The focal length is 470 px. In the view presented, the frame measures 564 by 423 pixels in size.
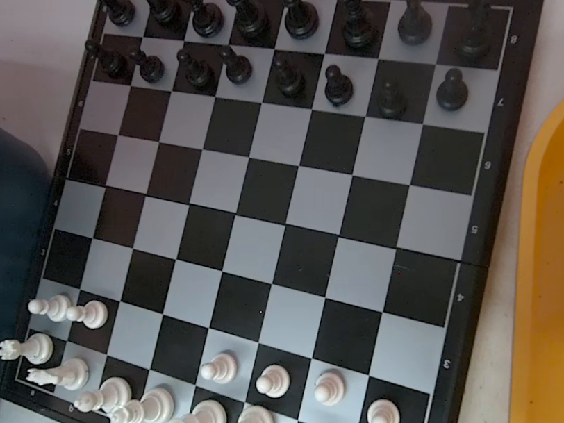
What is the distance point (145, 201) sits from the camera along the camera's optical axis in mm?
300

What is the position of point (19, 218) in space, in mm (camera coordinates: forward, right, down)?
(308, -167, 6)

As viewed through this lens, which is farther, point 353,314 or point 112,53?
point 112,53

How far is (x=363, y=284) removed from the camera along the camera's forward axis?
24.6cm

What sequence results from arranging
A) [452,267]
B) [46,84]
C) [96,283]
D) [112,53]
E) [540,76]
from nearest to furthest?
[452,267], [540,76], [96,283], [112,53], [46,84]

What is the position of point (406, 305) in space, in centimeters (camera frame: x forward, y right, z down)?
(23.7, 6.4, 4.6)

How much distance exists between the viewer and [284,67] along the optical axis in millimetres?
272

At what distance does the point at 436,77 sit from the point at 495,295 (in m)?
0.114

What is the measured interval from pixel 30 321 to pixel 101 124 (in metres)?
0.130

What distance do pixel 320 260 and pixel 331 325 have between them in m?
0.034

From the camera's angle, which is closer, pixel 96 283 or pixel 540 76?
pixel 540 76

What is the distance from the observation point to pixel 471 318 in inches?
8.89

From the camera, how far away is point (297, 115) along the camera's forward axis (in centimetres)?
27.9

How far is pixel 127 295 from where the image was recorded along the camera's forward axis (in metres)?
0.290

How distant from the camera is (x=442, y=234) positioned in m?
0.239

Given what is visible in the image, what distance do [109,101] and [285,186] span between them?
13.9cm

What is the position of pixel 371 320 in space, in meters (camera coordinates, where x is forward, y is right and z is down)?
(0.240, 0.047, 0.055)

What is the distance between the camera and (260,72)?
11.55 inches

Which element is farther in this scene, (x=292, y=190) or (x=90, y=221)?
(x=90, y=221)

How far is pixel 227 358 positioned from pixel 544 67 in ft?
0.748

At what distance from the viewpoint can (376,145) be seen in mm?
260

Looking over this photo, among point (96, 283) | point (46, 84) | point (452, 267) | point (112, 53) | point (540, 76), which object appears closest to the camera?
point (452, 267)

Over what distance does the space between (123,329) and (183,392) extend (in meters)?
0.054
